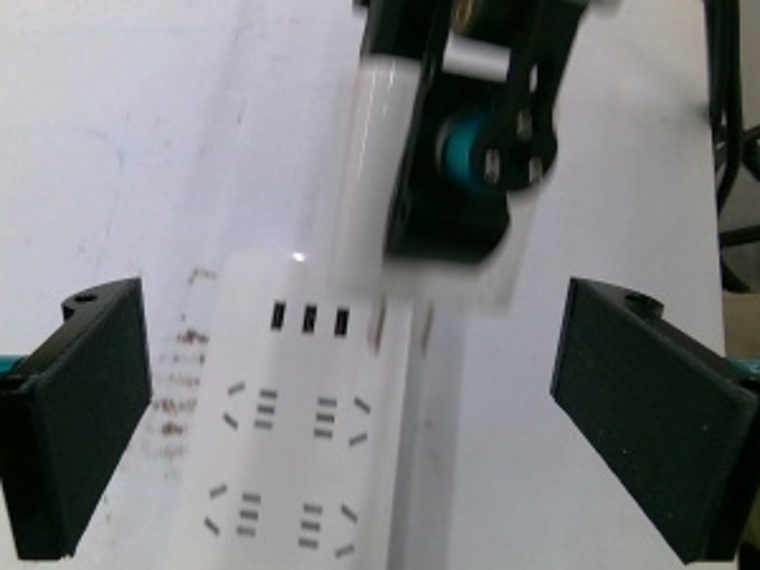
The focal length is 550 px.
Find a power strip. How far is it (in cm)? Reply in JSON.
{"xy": [300, 454], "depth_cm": 22.3}
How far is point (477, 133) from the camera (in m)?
0.14
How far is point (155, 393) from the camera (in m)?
0.27
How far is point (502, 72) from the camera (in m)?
0.14
